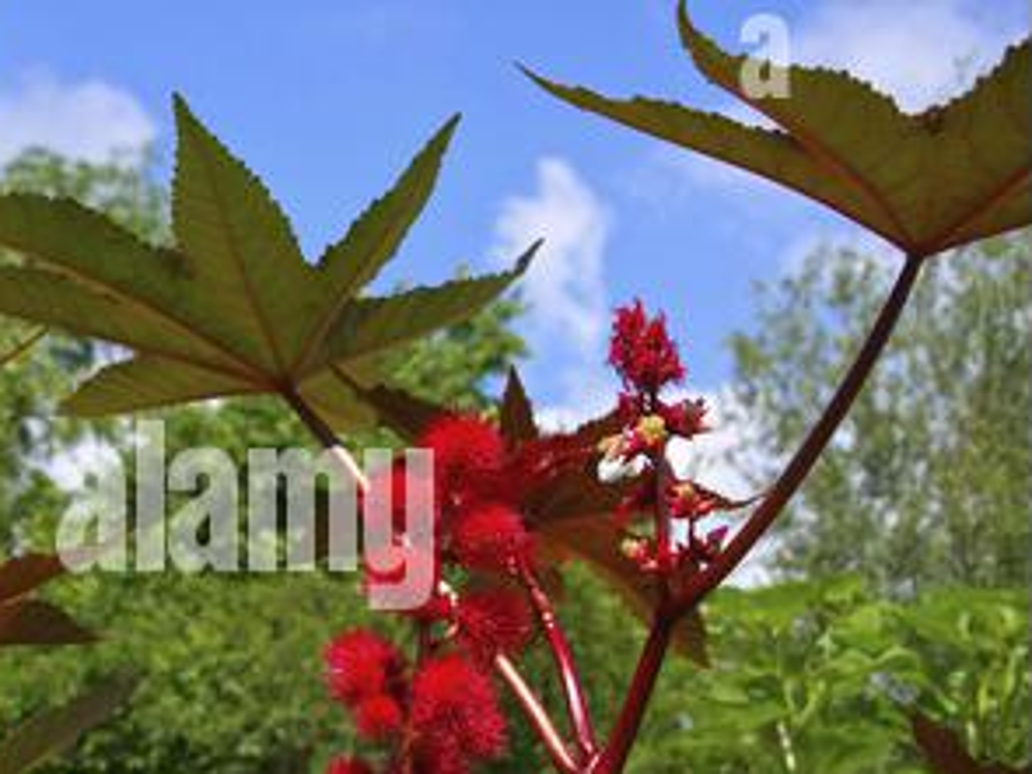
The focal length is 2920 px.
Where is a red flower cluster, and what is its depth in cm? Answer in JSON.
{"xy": [449, 628], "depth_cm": 90.9}
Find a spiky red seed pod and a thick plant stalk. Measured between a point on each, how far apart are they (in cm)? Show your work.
Spiky red seed pod: at (456, 709), depth ~ 87.9 cm
Thick plant stalk: at (680, 607), depth ~ 85.9 cm
Difference in the image plane ~ 7.1 cm
Depth difference = 87.9 - 85.9 = 2.0 cm
Distance = sqrt(difference in the image plane**2 + depth difference**2) = sqrt(7.1**2 + 2.0**2) = 7.4 cm
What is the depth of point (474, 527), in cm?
87.3
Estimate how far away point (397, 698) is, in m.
0.902
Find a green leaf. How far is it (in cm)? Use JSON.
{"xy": [204, 288], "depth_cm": 97.9}
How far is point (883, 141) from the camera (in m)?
0.830
